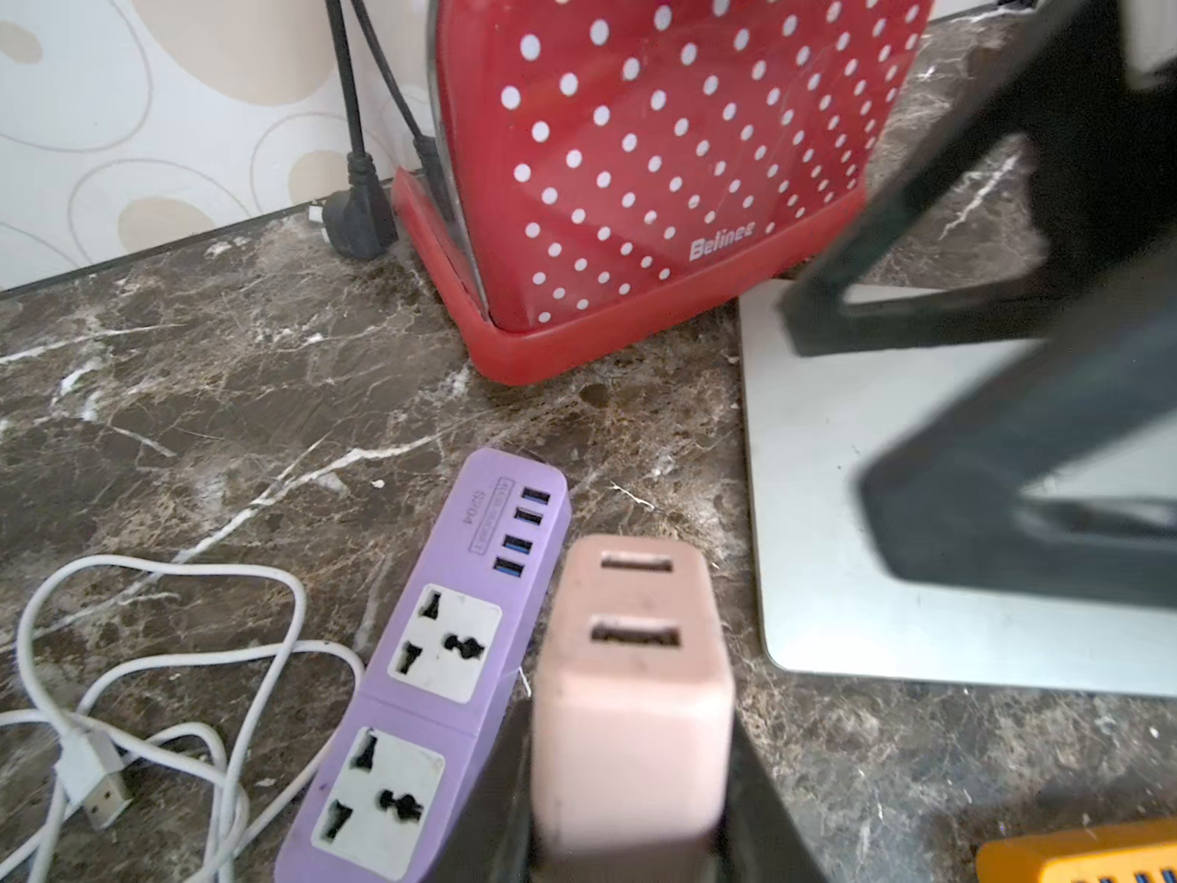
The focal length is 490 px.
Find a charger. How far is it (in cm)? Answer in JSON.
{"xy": [632, 715], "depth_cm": 5.9}
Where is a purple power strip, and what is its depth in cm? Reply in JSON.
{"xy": [415, 733], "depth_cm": 17.6}
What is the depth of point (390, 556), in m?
0.236
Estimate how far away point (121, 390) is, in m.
0.275
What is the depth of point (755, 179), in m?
0.246
